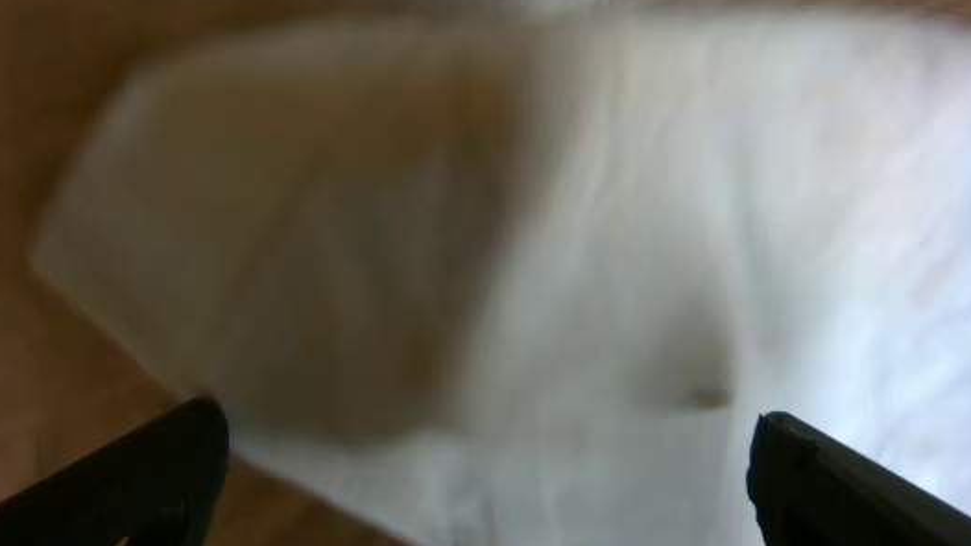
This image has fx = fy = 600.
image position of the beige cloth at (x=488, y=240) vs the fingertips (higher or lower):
higher
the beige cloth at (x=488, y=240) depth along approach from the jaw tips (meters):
0.035
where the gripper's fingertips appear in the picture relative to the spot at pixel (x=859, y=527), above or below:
above
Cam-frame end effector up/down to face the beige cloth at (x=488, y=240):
up
